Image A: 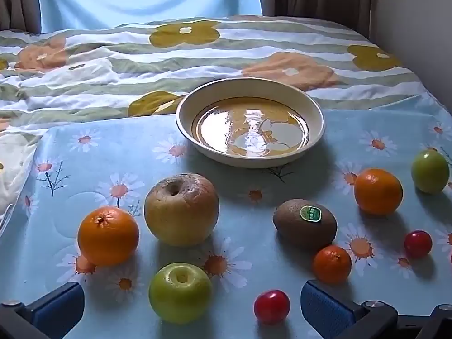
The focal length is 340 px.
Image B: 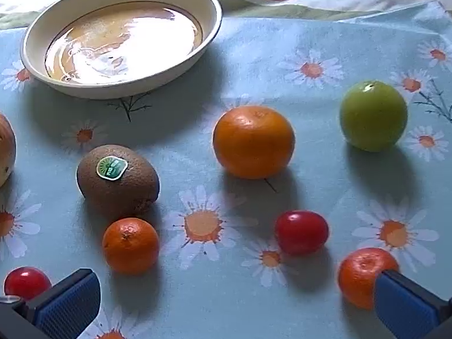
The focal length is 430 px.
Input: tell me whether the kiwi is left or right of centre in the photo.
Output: left
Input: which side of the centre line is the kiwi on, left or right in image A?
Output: right
